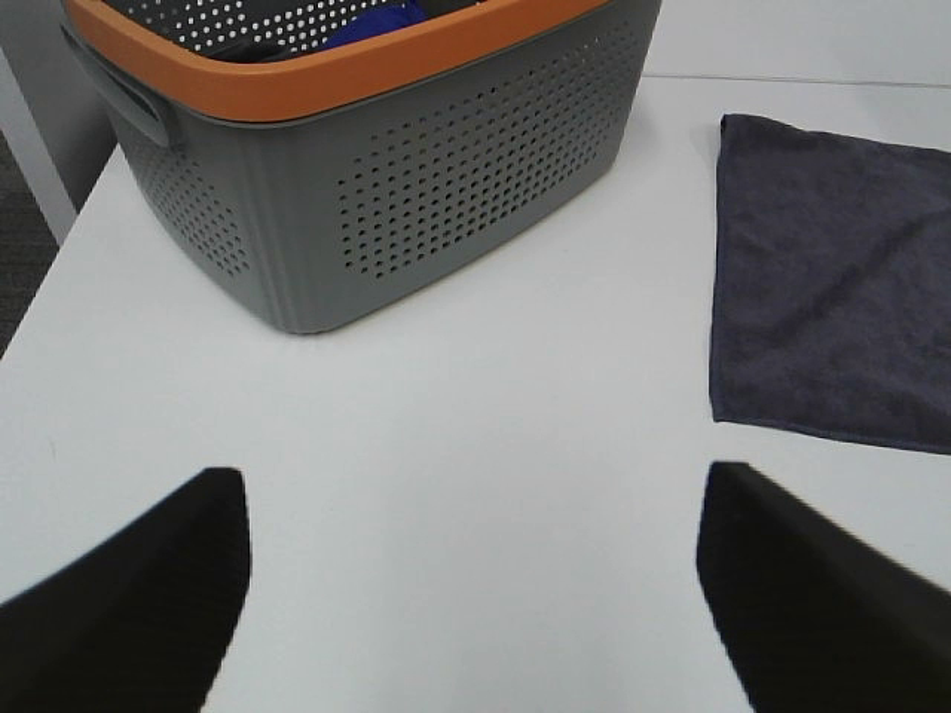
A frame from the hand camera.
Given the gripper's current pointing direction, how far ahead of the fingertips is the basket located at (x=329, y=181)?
Approx. 11.0 in.
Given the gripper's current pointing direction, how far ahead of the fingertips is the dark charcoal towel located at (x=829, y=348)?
Approx. 13.4 in.
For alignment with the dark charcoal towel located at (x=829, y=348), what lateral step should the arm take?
Right: 9.4 in.
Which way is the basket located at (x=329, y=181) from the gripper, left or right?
Left.
